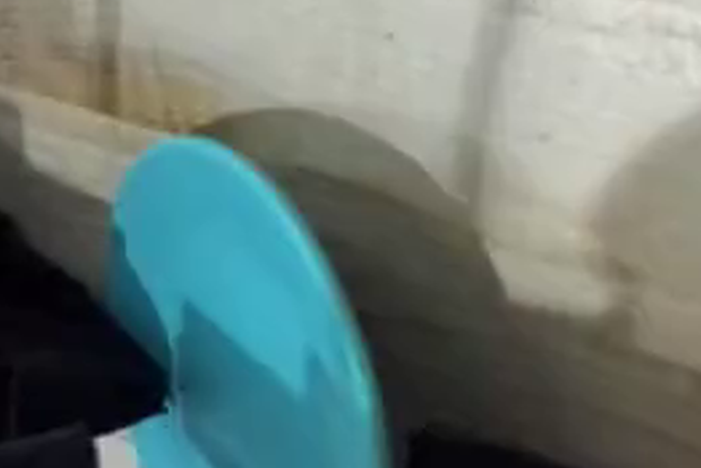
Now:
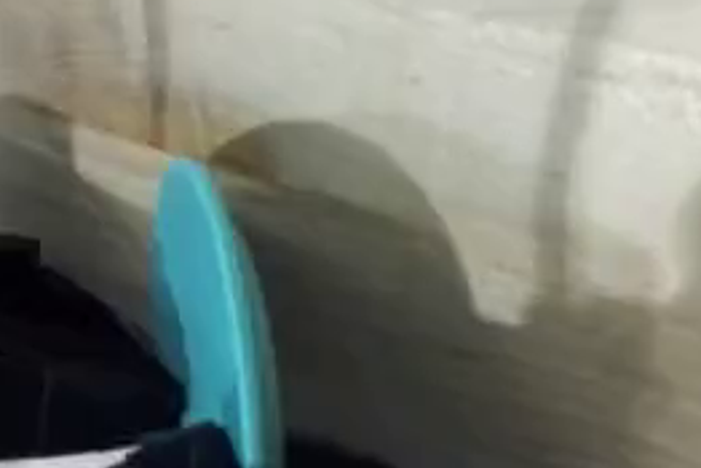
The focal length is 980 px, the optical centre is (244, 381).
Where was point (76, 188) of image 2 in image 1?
[26, 161]
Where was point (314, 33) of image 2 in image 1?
out of view
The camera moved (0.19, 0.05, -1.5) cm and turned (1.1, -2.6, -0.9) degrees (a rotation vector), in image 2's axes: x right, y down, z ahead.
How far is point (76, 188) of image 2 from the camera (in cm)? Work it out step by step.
Same point in image 1: (26, 161)
Lens distortion: small
Corrected for the turn = (26, 161) rotated by (-1.1, 2.6, 0.9) degrees = (76, 180)
Parallax in y = 180 − 188 = -8 px, too small to triangulate
Estimated depth ≈ 27.2 cm
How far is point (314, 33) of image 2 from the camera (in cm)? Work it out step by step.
Same point in image 1: out of view, so can't triangulate
Estimated depth ≈ 20.9 cm
